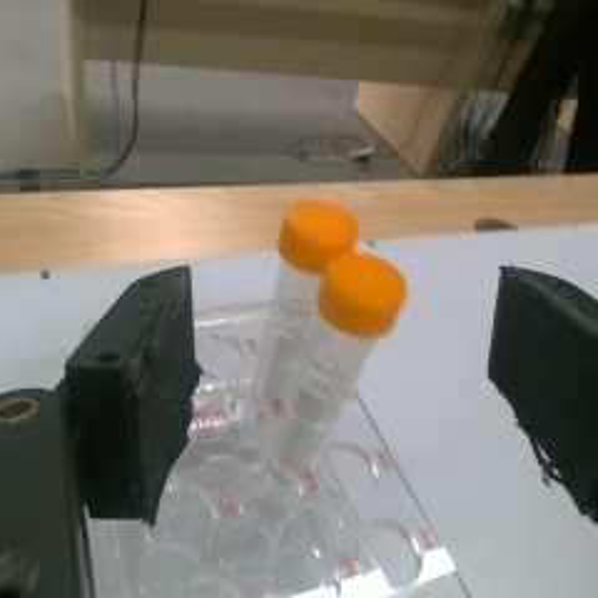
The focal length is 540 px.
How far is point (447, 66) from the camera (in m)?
1.589
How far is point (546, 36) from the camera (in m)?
1.282
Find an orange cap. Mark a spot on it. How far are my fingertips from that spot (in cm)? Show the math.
Where the fingertips would meet: at (337, 330), depth ≈ 11.2 cm
Orange cap: at (365, 285), depth ≈ 12.9 cm
Forward = object depth − fingertip depth = 12.9 − 11.2 = 1.7 cm
Right of the fingertips ≈ 0.8 cm
Down from the fingertips ≈ -1.0 cm
Total distance = √(forward² + right² + down²) = √(1.7² + 0.8² + (-1.0)²) = 2.1 cm
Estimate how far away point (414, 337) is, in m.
0.302
